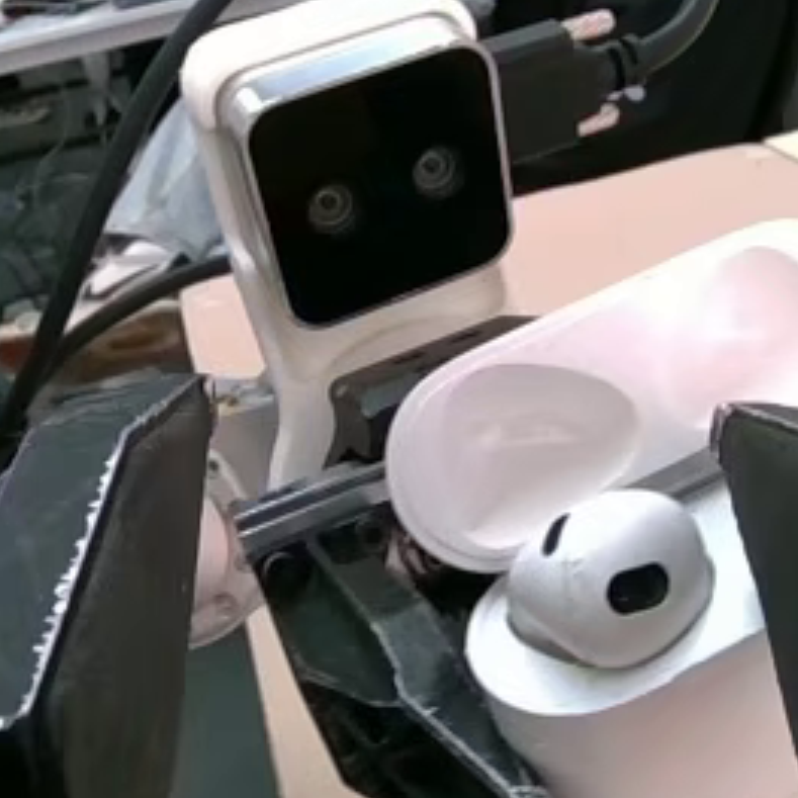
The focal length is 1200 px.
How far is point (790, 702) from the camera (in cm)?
9.6
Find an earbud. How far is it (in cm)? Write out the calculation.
Location: (617, 581)
Edge pixels: (570, 510), (645, 659)
Span in pixels = √((645 − 570)² + (659 − 510)²) = 167 px
True span ≈ 1.4 cm
Depth = focal length × true span / span in pixels = 1200 × 1.4 / 167 = 10.1 cm
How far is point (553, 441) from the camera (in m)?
0.113
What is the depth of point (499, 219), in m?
0.199
